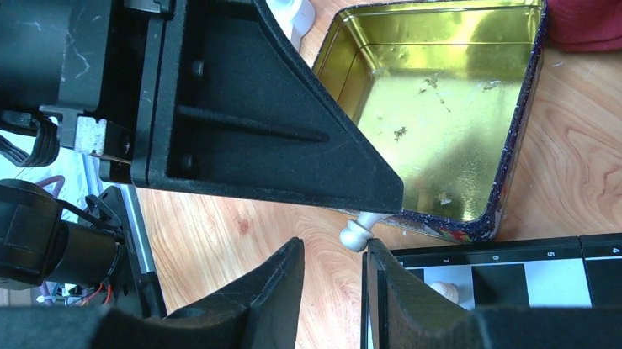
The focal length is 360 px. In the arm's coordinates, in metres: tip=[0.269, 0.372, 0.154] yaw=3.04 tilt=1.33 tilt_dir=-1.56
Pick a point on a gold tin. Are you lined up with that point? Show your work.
Gold tin: at (425, 67)
Going straight down, the gripper lands at: (415, 299)
Error right in the image ≈ 0.028 m
Error up in the image ≈ 0.198 m
Image right, in the arm's axes = (cos(yaw), sin(yaw)) = (cos(3.04), sin(3.04)) = (-0.995, 0.101)
Image up, in the arm's axes = (-sin(yaw), cos(yaw)) = (-0.101, -0.995)
Move = error right · image right + error up · image up = 0.028 · (-0.995, 0.101) + 0.198 · (-0.101, -0.995) = (-0.048, -0.194) m
New position = tip + move = (0.269, 0.372) + (-0.048, -0.194) = (0.221, 0.178) m
Distance to move = √((-0.048)² + (-0.194)²) = 0.200 m
Lined up (within 0.02 m)? 0.200 ≥ 0.02, so no
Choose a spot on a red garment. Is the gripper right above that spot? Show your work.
Red garment: at (594, 25)
Going straight down, the gripper lands at: (415, 299)
Error right in the image ≈ 0.144 m
Error up in the image ≈ 0.160 m
Image right, in the arm's axes = (cos(yaw), sin(yaw)) = (cos(3.04), sin(3.04)) = (-0.995, 0.101)
Image up, in the arm's axes = (-sin(yaw), cos(yaw)) = (-0.101, -0.995)
Move = error right · image right + error up · image up = 0.144 · (-0.995, 0.101) + 0.160 · (-0.101, -0.995) = (-0.159, -0.145) m
New position = tip + move = (0.269, 0.372) + (-0.159, -0.145) = (0.110, 0.227) m
Distance to move = √((-0.159)² + (-0.145)²) = 0.215 m
Lined up (within 0.02 m)? 0.215 ≥ 0.02, so no
